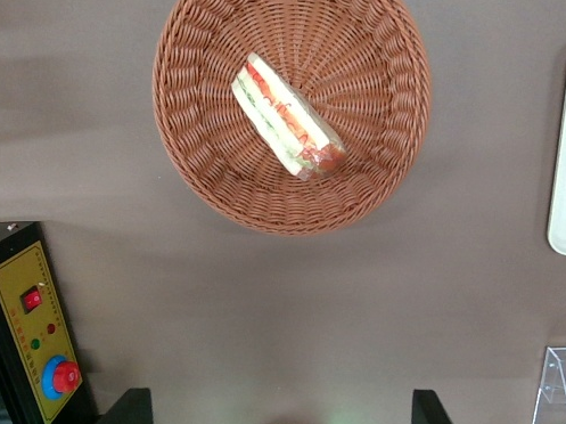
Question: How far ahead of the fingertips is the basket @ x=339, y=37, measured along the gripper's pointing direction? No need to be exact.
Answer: 14 inches

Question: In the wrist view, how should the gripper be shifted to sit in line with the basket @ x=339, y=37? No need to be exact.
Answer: right 1 inch, then up 9 inches

